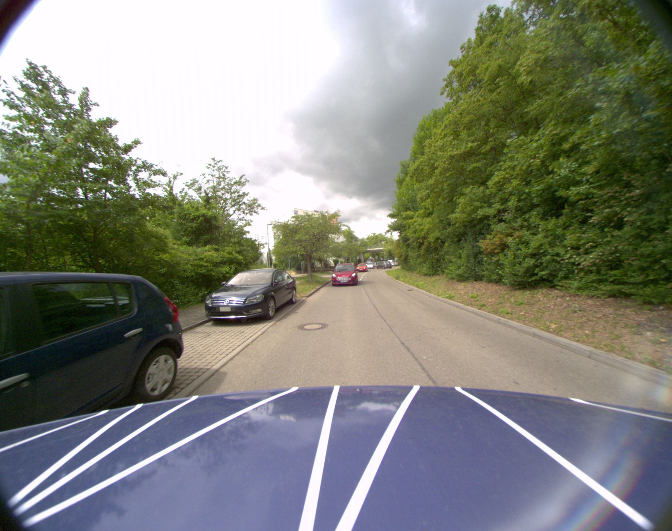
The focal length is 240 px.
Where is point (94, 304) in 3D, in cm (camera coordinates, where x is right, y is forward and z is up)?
(-248, 241, -37)

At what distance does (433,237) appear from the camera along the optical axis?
13504 mm

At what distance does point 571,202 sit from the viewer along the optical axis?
5.05 meters

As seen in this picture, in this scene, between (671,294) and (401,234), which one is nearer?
(671,294)

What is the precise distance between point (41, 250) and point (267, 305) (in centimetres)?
612

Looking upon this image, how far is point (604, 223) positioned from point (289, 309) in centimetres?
860

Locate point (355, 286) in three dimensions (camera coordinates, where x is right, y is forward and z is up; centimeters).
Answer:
(128, 1682, -133)

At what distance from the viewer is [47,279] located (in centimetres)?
660

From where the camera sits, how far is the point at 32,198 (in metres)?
4.92

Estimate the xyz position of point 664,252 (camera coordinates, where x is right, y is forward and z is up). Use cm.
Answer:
(532, 384, 26)

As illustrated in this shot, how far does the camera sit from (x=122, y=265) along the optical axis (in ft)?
25.1

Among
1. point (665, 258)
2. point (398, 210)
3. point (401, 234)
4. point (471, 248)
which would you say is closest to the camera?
point (665, 258)

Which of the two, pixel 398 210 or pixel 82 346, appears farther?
pixel 398 210

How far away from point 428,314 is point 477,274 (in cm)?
318

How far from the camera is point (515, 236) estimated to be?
6913 millimetres

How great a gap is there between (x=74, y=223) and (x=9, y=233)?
0.98 meters

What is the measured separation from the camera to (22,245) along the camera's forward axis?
16.7 feet

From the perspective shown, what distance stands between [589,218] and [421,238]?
374 inches

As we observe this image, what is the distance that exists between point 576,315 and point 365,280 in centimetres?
1739

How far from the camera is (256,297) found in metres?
6.40

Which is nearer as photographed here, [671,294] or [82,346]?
[82,346]

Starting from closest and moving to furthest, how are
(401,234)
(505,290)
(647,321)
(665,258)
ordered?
(665,258) → (647,321) → (505,290) → (401,234)

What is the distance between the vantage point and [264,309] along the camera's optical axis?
637 centimetres
